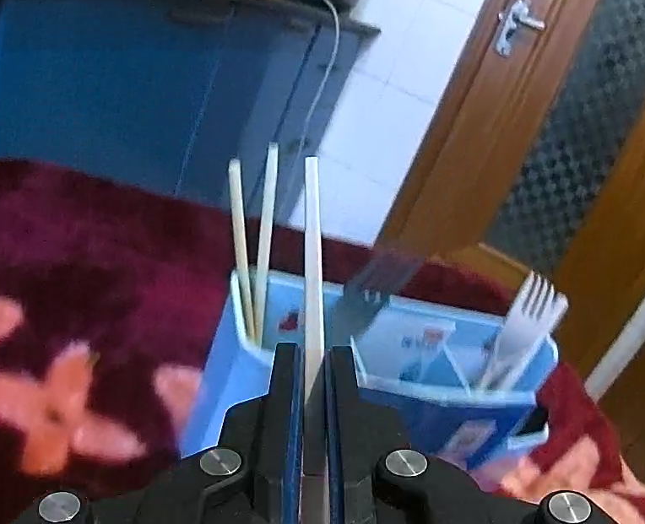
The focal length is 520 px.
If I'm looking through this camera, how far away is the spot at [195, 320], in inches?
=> 14.2 in.
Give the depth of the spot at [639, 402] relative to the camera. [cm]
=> 123.1 cm.
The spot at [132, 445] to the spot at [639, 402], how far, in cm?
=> 141.7 cm.
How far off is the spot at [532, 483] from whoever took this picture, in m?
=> 0.365 m.
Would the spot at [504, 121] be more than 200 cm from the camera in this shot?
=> No.
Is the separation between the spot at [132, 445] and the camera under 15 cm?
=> No.
